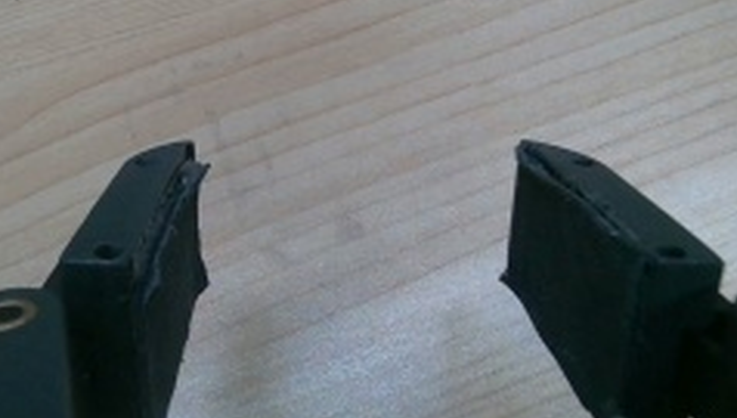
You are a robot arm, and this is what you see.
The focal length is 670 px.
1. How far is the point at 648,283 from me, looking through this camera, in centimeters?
Its depth is about 7.5 cm.
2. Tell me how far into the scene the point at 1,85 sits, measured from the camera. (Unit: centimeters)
Roughly 15.9 cm.
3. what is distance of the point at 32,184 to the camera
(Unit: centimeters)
About 14.8 cm.
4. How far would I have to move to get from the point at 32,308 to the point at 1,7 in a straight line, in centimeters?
Approximately 14.0 cm.
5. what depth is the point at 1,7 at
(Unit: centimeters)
Somewhere near 17.0 cm.
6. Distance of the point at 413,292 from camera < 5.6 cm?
no
